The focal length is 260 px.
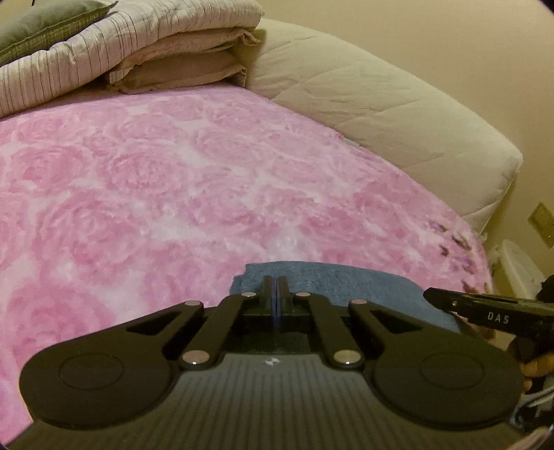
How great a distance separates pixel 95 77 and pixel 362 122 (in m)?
0.621

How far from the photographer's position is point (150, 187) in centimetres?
24.3

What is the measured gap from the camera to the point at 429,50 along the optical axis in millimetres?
517

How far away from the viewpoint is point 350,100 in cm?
56.8

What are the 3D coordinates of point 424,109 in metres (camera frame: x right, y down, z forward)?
(0.360, -0.269, 0.490)

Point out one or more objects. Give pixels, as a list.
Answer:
- blue garment (332, 282)

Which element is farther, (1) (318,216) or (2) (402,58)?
(2) (402,58)

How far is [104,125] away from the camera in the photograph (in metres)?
0.310

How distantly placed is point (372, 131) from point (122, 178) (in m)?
0.546

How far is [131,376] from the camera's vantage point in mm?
48

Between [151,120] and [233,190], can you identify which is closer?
[233,190]

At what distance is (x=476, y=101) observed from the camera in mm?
503

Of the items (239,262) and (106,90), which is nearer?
(239,262)

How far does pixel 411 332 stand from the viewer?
0.065 m

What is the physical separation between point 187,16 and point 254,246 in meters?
0.537

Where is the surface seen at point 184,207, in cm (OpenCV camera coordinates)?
(-8.5, -1.4, 23.8)

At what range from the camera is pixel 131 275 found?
0.165 m

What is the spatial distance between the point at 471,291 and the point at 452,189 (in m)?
0.332
